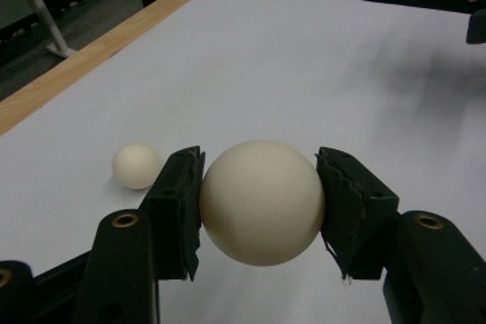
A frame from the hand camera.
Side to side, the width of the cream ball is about 1.3 inches.
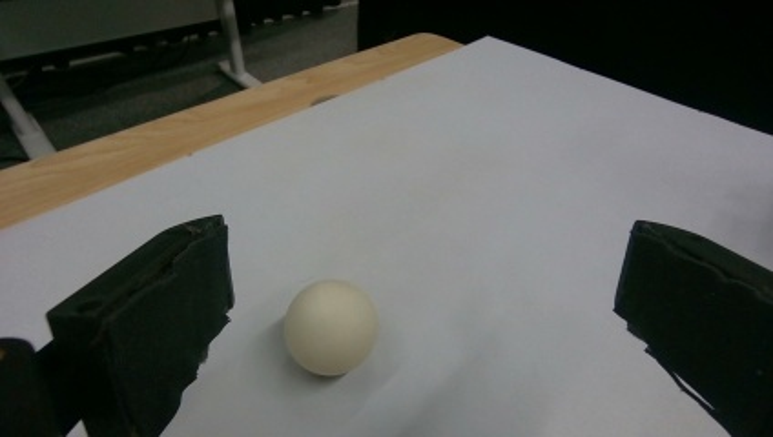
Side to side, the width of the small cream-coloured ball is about 1.5 inches.
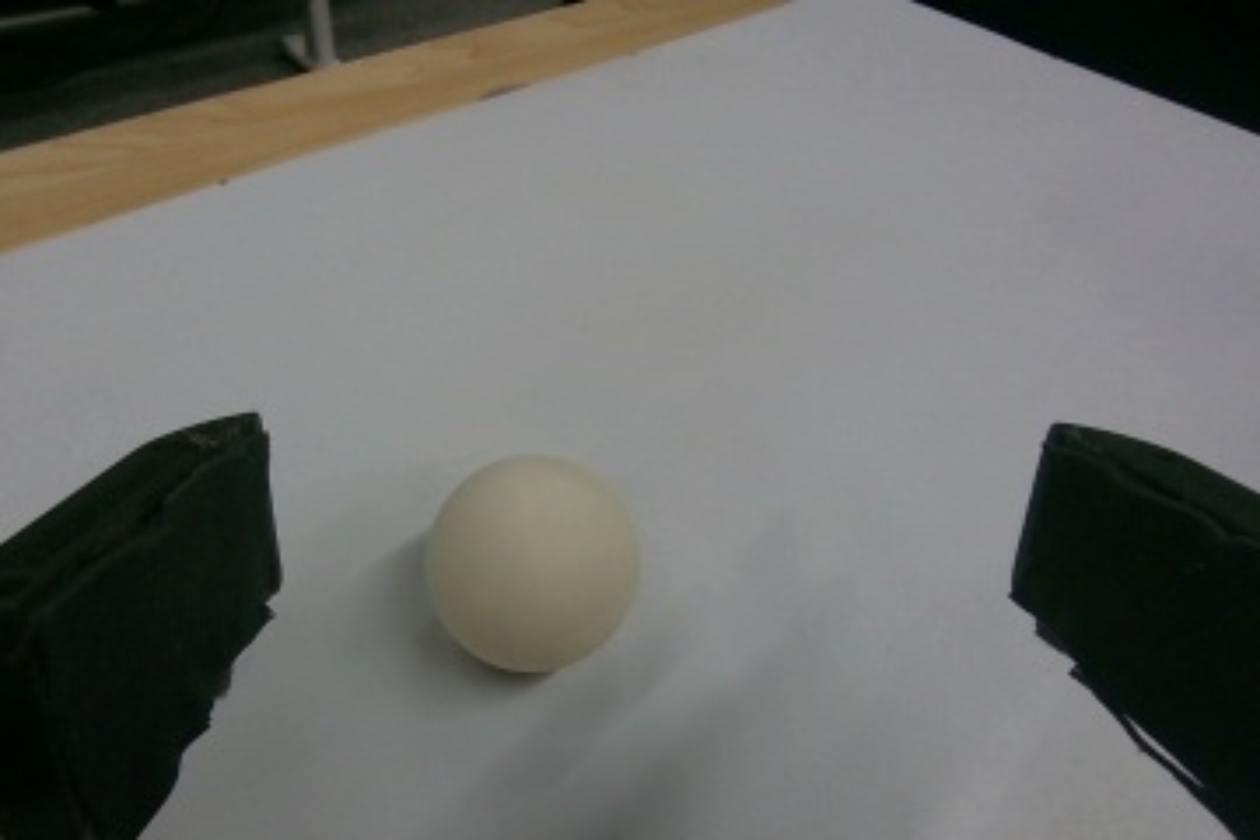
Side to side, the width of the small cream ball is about 1.5 inches.
